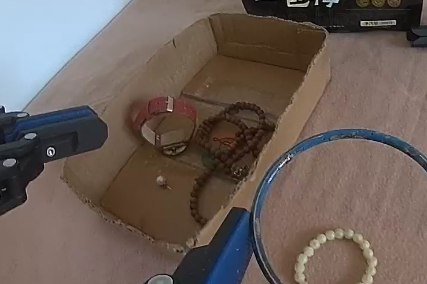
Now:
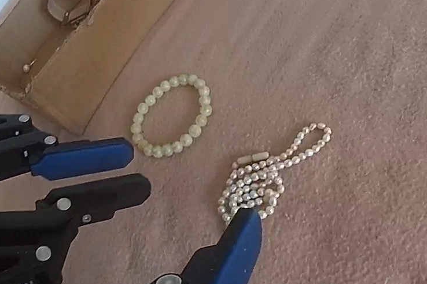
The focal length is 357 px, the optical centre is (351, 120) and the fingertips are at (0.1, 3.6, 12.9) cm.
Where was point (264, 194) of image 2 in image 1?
out of view
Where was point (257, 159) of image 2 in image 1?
out of view
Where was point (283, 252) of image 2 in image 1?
out of view
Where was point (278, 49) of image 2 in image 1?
[417, 205]
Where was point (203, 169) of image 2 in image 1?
out of view
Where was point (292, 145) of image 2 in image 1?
out of view
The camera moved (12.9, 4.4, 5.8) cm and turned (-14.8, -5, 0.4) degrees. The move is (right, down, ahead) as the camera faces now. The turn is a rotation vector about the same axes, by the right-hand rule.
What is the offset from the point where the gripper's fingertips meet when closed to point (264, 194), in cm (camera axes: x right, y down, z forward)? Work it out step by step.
In image 1: out of view, so can't triangulate
Estimated depth ≈ 18.1 cm
Right of the camera ≈ -4.6 cm
Down from the camera ≈ 3.9 cm
Offset = (right, down, depth) - fingertips = (-4.6, 3.9, 18.1) - (0.1, 3.6, 12.9) = (-4.7, 0.3, 5.2) cm
Is that point where the fingertips would close? no
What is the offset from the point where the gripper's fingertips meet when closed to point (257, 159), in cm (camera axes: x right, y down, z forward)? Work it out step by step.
In image 1: out of view, so can't triangulate
Estimated depth ≈ 19.0 cm
Right of the camera = (x - centre x) * depth / focal length = (257 - 351) * 19.0 / 357 = -5.0 cm
Down from the camera = (y - centre y) * depth / focal length = (159 - 120) * 19.0 / 357 = 2.1 cm
Offset = (right, down, depth) - fingertips = (-5.0, 2.1, 19.0) - (0.1, 3.6, 12.9) = (-5.1, -1.5, 6.1) cm
Is that point where the fingertips would close? no
